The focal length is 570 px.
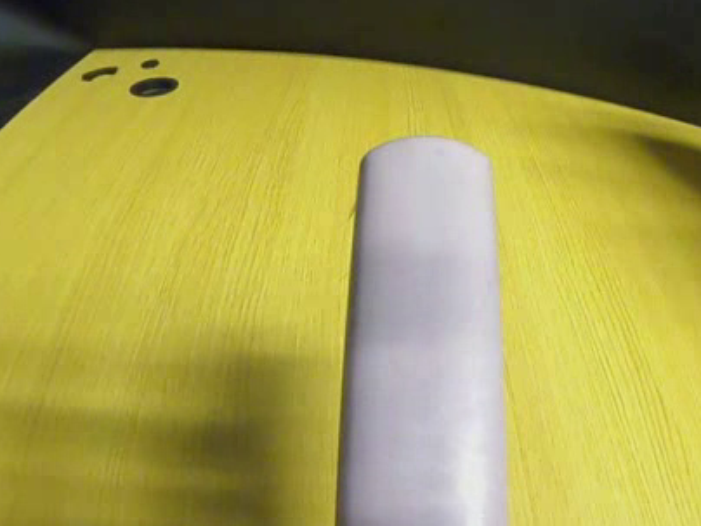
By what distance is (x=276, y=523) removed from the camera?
0.22 m

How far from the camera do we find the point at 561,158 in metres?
0.50

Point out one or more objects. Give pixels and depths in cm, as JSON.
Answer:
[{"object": "white broom", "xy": [427, 377], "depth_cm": 11.1}, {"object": "yellow desktop", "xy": [87, 377], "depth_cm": 27.5}]

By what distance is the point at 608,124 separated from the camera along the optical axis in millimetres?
584

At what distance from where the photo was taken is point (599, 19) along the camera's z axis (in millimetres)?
531

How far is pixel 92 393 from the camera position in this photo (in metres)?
0.27

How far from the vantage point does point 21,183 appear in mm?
408

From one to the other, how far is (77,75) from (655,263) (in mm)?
653

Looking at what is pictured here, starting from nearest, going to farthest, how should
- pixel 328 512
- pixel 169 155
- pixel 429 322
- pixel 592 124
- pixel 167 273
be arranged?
pixel 429 322
pixel 328 512
pixel 167 273
pixel 169 155
pixel 592 124

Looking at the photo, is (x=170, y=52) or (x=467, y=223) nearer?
(x=467, y=223)

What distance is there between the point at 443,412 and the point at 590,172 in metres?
0.45

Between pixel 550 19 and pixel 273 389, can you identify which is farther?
pixel 550 19

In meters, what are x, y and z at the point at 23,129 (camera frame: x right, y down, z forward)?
(-0.331, -0.159, 0.477)

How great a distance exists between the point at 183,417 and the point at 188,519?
0.06 m

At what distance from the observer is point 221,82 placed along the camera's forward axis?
561 millimetres

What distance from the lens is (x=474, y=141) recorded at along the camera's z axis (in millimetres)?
502

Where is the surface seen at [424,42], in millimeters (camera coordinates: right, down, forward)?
(78, -292, 595)

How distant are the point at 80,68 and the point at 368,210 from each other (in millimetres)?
626
